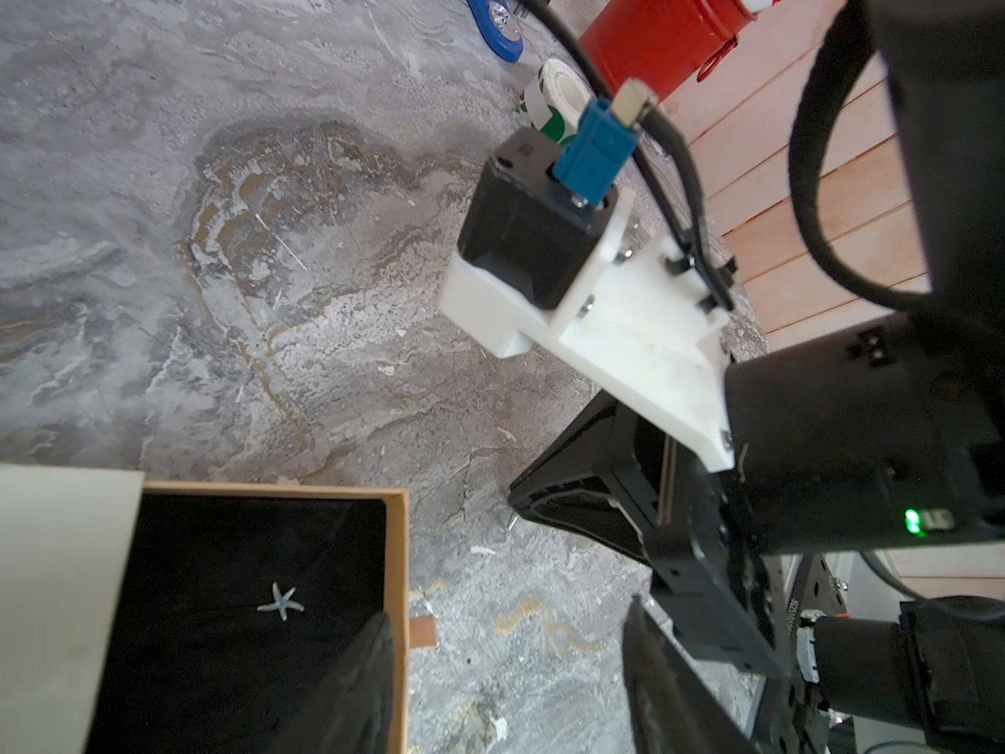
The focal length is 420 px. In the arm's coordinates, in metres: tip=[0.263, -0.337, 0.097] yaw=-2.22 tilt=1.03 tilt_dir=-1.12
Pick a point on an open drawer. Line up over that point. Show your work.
Open drawer: at (397, 555)
Going straight down, the gripper lands at: (374, 607)
Error right in the picture ≈ -0.006 m (measured parallel to the ground, though from here the point appears right of the landing spot)
Error up in the picture ≈ 0.016 m
Picture right, in the arm's axes = (cos(yaw), sin(yaw)) = (cos(-2.22), sin(-2.22)) = (-0.605, -0.797)
Picture up, in the arm's axes = (-sin(yaw), cos(yaw)) = (0.797, -0.605)
Move = error right · picture right + error up · picture up = -0.006 · (-0.605, -0.797) + 0.016 · (0.797, -0.605) = (0.016, -0.005) m
Goal = tip + move = (0.263, -0.337) + (0.016, -0.005) = (0.279, -0.342) m
Length of the move = √(0.016² + (-0.005)²) = 0.017 m
Lined up before moving (within 0.02 m)? 0.017 < 0.02, so yes
